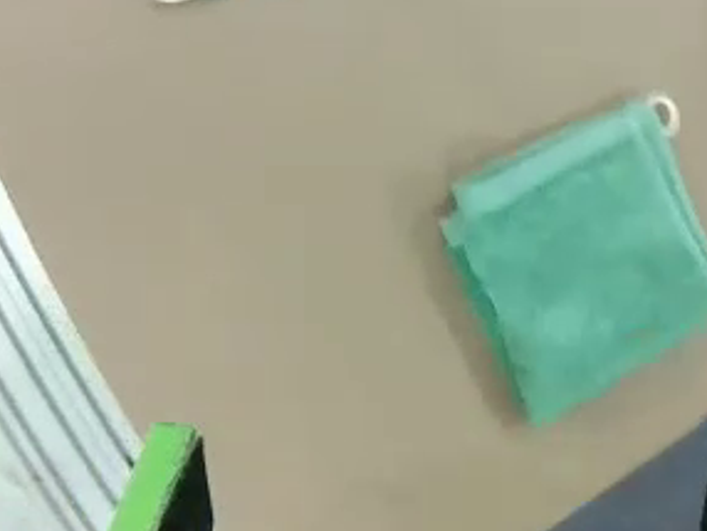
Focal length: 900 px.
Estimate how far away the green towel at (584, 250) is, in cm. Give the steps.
Real span ~ 17.0 cm
Endpoints: (532, 147), (641, 363)
Apparent span = sqrt((641 - 532)**2 + (363 - 147)**2) = 242 px
Depth = focal length * real span / apparent span = 900 * 17.0 / 242 = 63.2 cm
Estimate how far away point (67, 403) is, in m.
0.647
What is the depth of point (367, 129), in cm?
59.1
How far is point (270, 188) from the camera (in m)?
0.570
